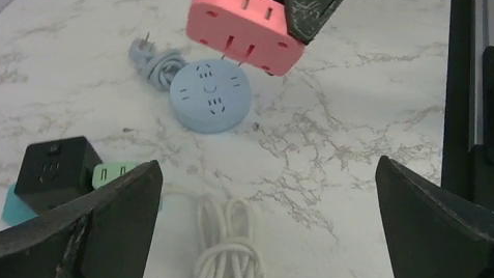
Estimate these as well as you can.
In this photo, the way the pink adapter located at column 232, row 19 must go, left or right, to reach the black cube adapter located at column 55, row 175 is left.
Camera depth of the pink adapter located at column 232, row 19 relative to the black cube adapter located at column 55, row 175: closer.
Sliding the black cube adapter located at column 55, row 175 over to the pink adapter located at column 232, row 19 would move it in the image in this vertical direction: up.
